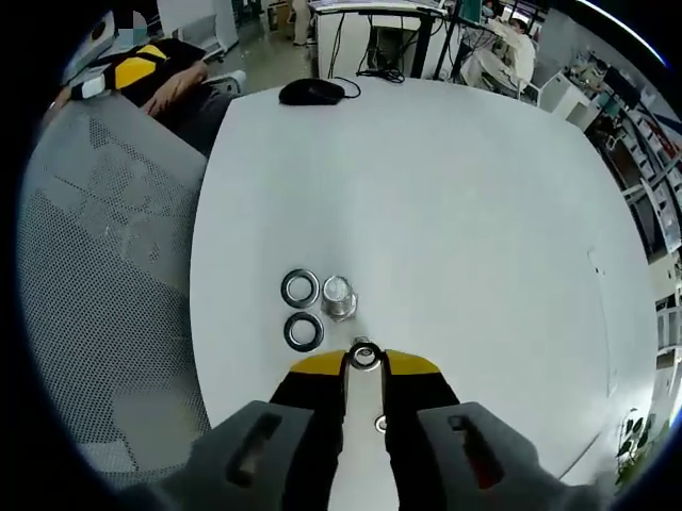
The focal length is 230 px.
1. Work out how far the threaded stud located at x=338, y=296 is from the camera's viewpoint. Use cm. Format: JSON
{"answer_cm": 13.1}
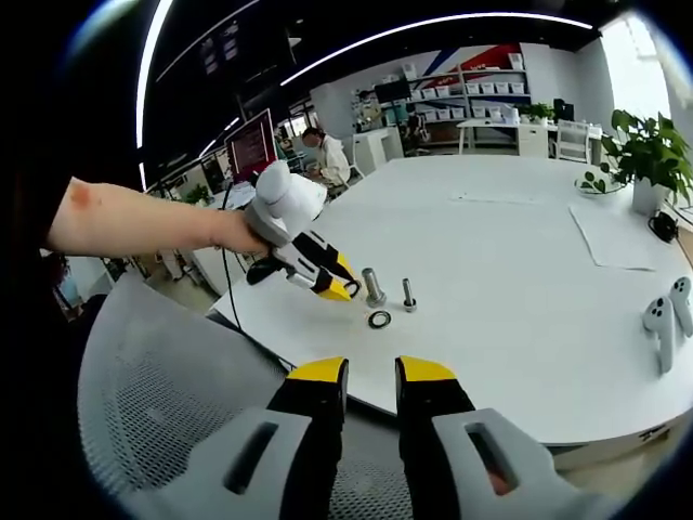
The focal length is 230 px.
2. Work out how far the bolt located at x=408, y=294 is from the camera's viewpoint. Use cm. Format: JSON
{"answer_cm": 32.8}
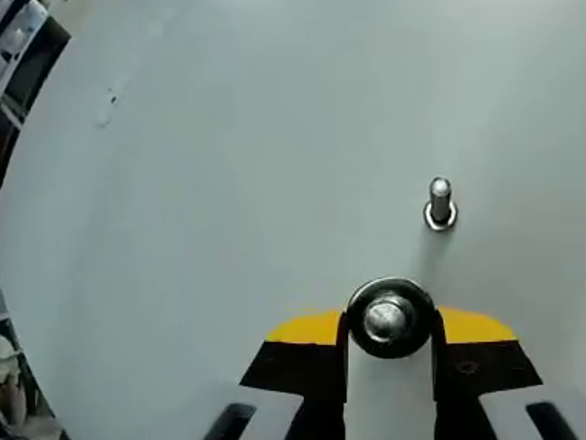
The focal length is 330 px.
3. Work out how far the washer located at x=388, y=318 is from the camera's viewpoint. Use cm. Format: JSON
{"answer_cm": 12.4}
